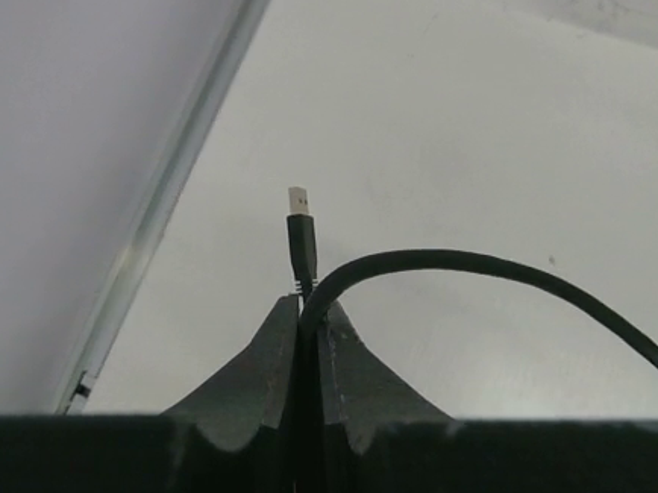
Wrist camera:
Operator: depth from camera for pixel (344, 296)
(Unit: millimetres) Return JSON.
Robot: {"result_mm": 449}
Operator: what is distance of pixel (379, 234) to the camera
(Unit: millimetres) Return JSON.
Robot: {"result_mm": 455}
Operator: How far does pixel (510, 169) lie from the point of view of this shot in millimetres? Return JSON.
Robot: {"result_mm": 445}
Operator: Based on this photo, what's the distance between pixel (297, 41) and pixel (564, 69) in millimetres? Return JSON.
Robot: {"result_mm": 217}
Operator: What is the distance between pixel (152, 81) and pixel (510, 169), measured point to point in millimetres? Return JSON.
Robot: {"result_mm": 308}
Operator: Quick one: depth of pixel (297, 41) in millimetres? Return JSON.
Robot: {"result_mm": 506}
